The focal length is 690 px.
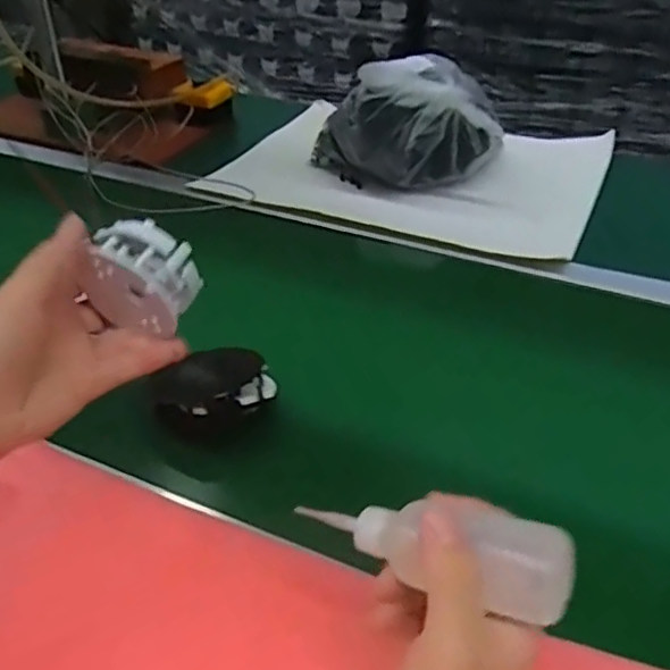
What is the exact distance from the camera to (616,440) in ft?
2.490

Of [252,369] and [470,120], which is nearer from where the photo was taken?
[252,369]

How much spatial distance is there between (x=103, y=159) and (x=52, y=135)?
0.123 metres

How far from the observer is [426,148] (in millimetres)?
841

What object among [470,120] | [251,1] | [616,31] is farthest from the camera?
[251,1]

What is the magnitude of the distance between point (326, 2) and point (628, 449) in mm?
1905

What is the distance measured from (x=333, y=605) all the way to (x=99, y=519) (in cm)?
17.1

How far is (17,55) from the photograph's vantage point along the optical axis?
98.3 cm

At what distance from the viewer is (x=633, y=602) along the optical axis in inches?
30.07

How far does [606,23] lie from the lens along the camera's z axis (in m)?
1.754

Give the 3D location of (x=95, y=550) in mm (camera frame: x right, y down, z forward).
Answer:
(-152, 137, 439)

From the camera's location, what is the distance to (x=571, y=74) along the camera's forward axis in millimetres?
1859

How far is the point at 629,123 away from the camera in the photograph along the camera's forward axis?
192.0cm

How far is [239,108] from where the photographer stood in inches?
41.75

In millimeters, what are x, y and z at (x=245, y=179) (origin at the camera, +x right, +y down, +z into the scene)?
(-133, -230, 1029)

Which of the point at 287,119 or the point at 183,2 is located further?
the point at 183,2

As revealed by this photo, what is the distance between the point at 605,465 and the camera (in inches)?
29.95

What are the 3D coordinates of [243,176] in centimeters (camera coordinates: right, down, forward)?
(-13.6, -23.5, 102.6)

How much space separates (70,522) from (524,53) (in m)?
1.736

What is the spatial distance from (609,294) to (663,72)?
139.7 cm

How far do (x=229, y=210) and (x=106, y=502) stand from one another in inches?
16.10

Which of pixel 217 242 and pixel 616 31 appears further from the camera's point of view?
pixel 616 31

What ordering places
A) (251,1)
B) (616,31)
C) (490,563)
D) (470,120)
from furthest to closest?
(251,1), (616,31), (470,120), (490,563)
